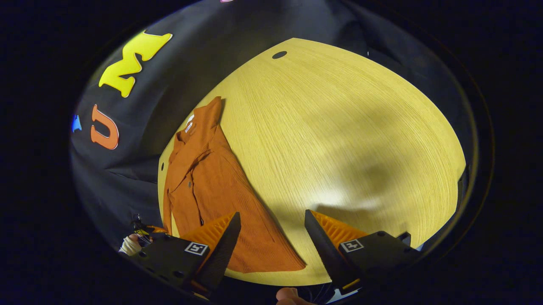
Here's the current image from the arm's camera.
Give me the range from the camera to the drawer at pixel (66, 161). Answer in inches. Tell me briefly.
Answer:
I don't see any drawer in this image.
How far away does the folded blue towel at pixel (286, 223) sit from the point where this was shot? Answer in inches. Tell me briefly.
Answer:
This image doesn't seem to have a folded blue towel in it.
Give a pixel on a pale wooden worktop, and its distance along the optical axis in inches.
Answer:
(339, 140), 6.6 inches
